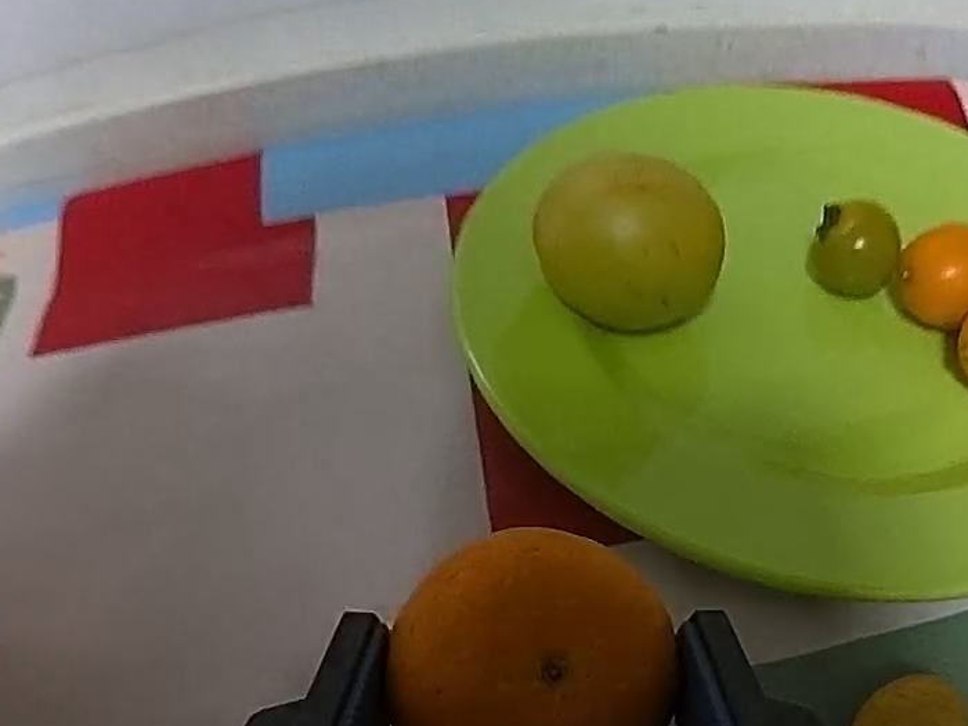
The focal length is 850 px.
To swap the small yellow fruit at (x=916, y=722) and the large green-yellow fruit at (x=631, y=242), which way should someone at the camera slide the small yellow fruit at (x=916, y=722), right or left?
Left.

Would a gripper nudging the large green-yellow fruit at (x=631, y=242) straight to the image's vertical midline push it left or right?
Left.

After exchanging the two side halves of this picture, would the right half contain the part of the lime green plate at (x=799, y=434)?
No.

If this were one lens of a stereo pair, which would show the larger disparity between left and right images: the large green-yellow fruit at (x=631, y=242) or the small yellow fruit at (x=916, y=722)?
The small yellow fruit.

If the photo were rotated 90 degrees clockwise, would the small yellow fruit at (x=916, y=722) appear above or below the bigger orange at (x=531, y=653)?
Below.

